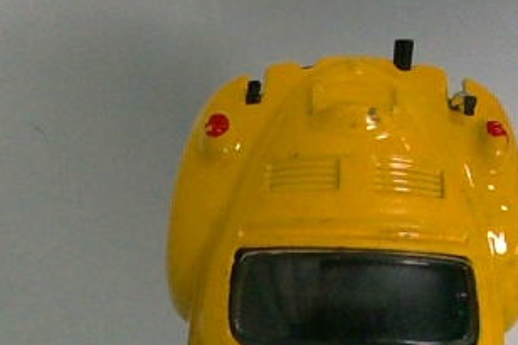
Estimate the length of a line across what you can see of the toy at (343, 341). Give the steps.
True span ≈ 3.6 cm
Edges: (189, 341), (503, 341)
Apparent span = 503 - 189 = 314 px
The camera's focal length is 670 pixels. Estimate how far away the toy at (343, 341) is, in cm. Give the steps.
Distance from the camera = focal length * true span / apparent span = 670 * 3.6 / 314 = 7.7 cm
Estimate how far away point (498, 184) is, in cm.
8.3
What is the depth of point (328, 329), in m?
0.073
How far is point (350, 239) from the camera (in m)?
0.074
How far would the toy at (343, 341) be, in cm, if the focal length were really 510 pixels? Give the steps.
Distance from the camera = focal length * true span / apparent span = 510 * 3.6 / 314 = 5.8 cm
